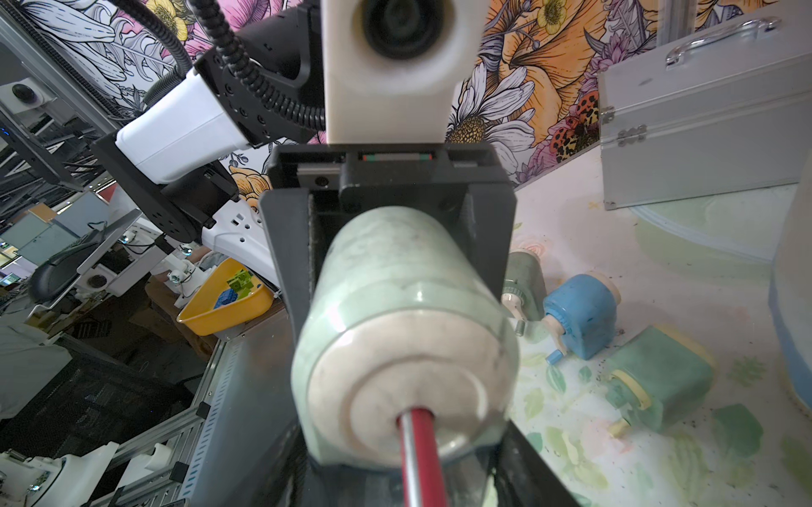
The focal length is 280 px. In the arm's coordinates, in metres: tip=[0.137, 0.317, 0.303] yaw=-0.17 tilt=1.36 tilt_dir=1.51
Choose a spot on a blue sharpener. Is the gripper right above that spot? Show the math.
Blue sharpener: pixel (580, 315)
Where the gripper would land: (400, 427)
Offset right in the image ≈ 0.111 m
Offset up in the image ≈ 0.169 m
Image right, in the arm's axes = (cos(yaw), sin(yaw)) = (cos(-0.17), sin(-0.17)) = (0.986, -0.169)
Image up, in the arm's axes = (-sin(yaw), cos(yaw)) = (0.169, 0.986)
Move = offset right · image right + offset up · image up = 0.111 · (0.986, -0.169) + 0.169 · (0.169, 0.986) = (0.138, 0.148) m
Goal = tip + move = (0.137, 0.317) + (0.138, 0.148) = (0.275, 0.465) m
Length of the move = √(0.138² + 0.148²) = 0.202 m
Lined up (within 0.02 m)? 0.202 ≥ 0.02, so no
